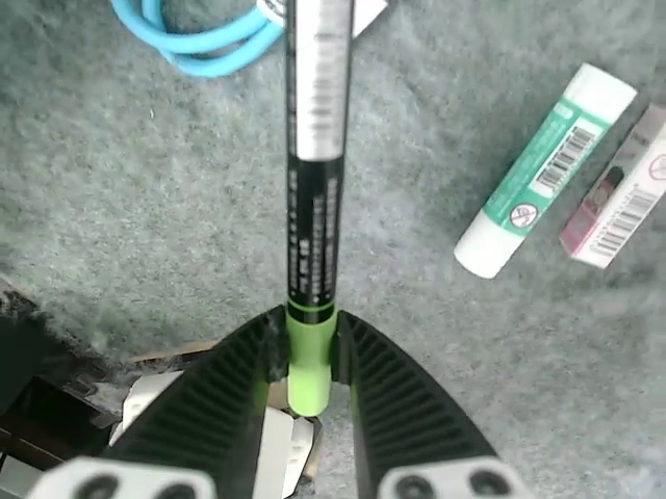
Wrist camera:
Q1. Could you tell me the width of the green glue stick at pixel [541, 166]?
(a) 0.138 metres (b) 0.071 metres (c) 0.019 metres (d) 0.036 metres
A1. (c) 0.019 metres

